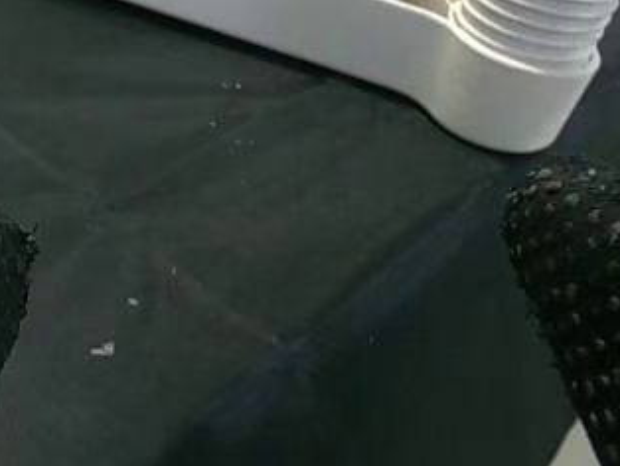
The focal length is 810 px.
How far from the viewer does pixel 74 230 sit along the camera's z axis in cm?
22.2

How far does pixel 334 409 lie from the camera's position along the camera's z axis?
0.217 metres

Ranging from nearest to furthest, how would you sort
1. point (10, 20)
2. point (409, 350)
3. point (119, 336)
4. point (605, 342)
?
1. point (605, 342)
2. point (119, 336)
3. point (409, 350)
4. point (10, 20)

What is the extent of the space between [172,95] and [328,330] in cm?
11.4

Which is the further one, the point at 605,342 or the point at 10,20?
the point at 10,20

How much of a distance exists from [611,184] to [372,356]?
0.469 ft

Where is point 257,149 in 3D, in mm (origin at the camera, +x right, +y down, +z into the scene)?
(-18, -29, 275)

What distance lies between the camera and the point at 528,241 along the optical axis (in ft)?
0.330

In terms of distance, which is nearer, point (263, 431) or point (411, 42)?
point (263, 431)

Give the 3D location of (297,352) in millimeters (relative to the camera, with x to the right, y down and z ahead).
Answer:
(-4, 30, 209)

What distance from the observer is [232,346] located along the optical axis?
20.4 cm

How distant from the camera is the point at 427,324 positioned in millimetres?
249

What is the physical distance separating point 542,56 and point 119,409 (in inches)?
7.56

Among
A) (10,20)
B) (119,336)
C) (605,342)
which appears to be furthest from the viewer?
(10,20)

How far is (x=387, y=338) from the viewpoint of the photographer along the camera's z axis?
0.235 meters

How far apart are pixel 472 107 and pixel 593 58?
46 mm

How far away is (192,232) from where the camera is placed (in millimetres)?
233

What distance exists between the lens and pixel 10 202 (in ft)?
0.740

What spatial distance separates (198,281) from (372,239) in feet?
0.197

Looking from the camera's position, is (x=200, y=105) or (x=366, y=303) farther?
(x=200, y=105)

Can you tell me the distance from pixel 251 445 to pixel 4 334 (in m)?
0.112

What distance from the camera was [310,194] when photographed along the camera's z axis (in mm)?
262

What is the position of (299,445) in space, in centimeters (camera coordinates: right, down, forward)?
(-0.3, 5.2, 20.7)
